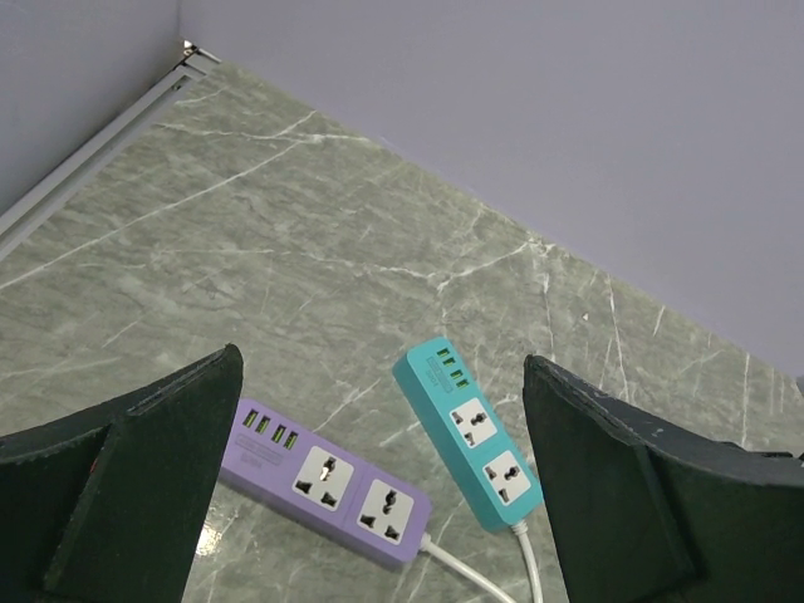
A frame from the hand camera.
Distance of the purple power strip located at (x=271, y=455) from the gripper fingertips? Tell me briefly. -> 21.2 cm in a straight line.
The gripper must shift which way to line up with the teal power strip located at (x=486, y=465), left or right? Tell me briefly. -> Right, judging by the image.
Distance the end effector must still advance to come level with the teal power strip located at (x=486, y=465)? Tell me briefly. -> Around 6.9 cm forward.
